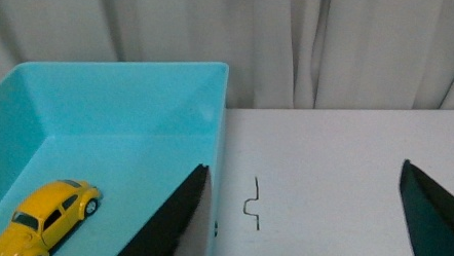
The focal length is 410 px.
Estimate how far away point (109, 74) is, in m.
0.463
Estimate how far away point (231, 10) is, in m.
0.491
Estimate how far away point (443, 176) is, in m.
0.466
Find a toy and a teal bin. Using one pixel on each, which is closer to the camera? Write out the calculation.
Toy: pixel (48, 214), depth ≈ 35.7 cm
Teal bin: pixel (128, 129), depth ≈ 50.4 cm
Compare the depths: 35.7 < 50.4
Closer to the camera: toy
